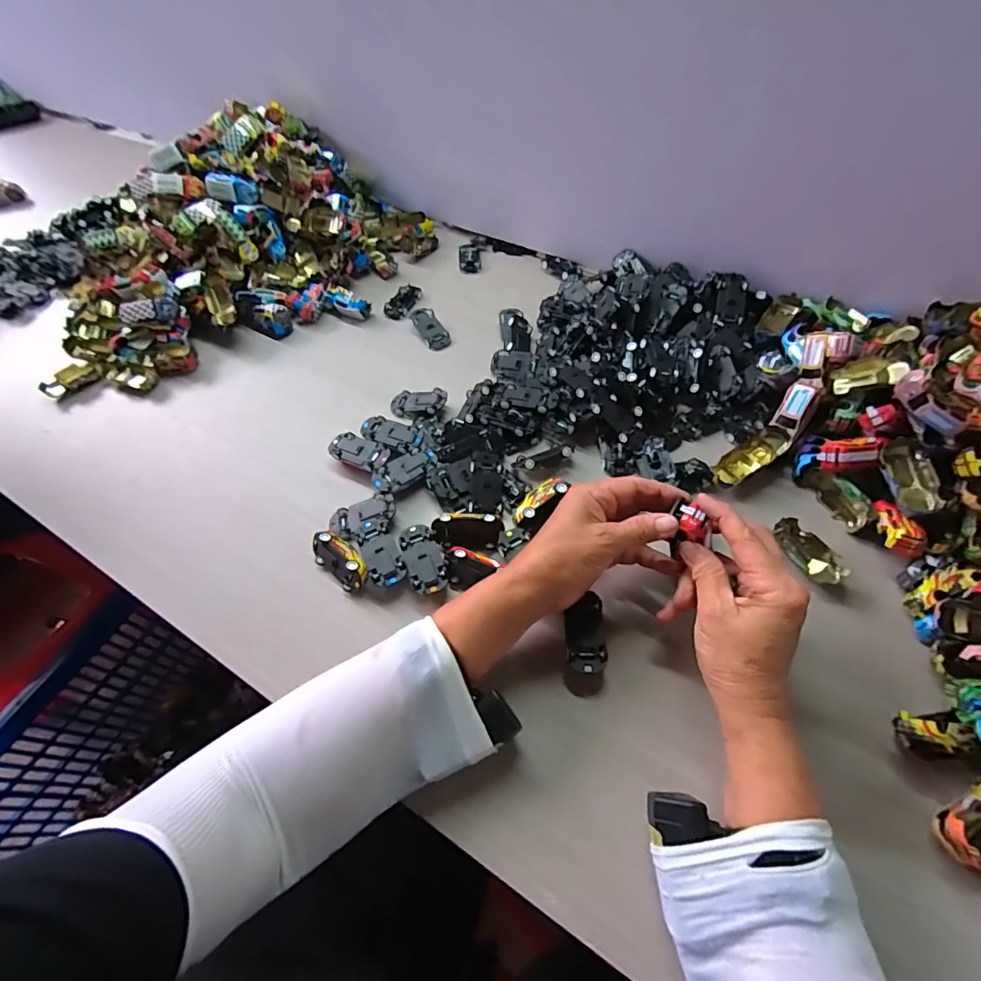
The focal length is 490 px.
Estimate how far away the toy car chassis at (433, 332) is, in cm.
61.0
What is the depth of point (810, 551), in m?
0.415
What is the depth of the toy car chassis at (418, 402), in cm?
53.5
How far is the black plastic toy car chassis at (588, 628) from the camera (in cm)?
37.8
